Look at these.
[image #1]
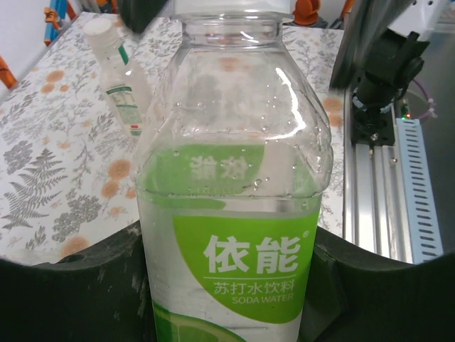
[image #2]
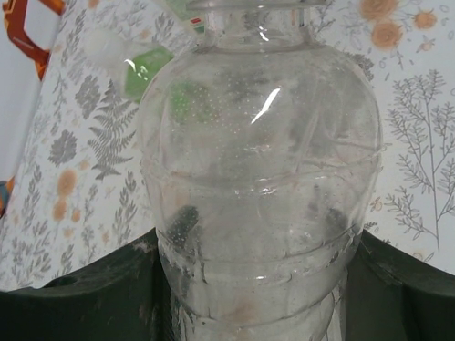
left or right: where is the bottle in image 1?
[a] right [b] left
b
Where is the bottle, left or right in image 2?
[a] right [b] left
b
